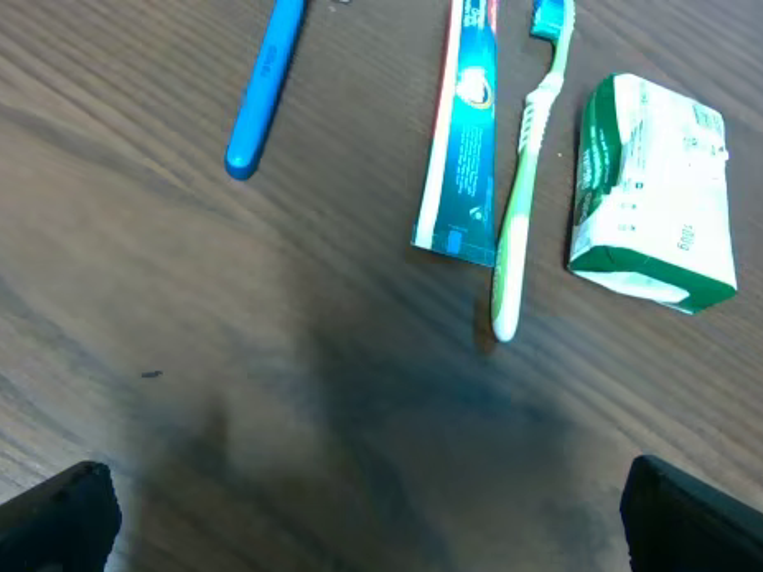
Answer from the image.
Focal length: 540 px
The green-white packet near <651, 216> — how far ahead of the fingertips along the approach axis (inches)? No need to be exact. 4 in.
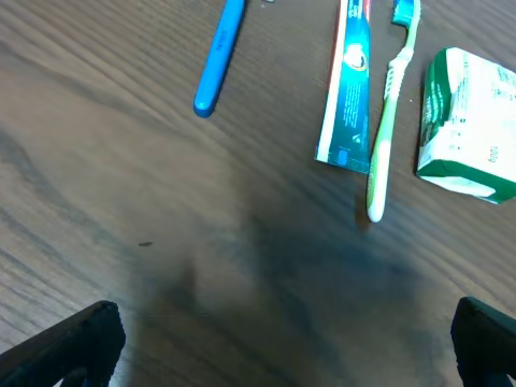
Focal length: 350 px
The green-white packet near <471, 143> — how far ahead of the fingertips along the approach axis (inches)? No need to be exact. 4 in.
